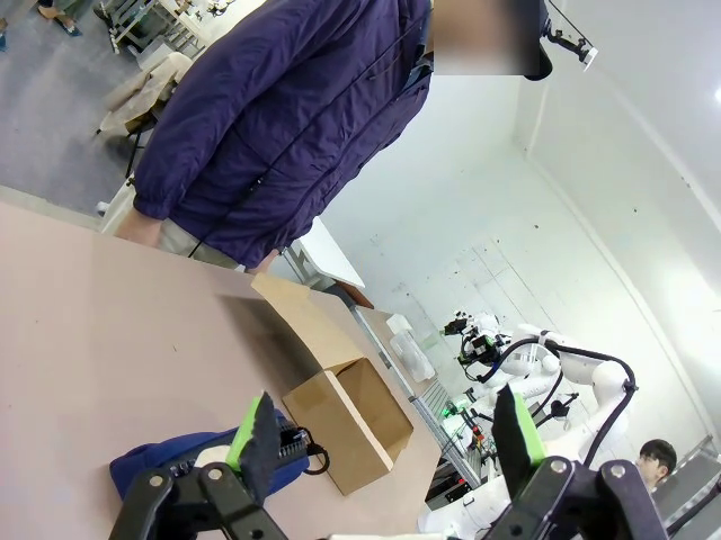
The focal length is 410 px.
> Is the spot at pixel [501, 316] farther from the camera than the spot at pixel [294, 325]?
yes
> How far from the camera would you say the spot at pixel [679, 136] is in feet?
5.2
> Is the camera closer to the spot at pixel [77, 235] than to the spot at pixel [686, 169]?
yes
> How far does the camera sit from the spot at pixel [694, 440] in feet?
9.0
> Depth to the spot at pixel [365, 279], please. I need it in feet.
12.2
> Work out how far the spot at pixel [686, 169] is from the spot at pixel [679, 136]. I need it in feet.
0.7
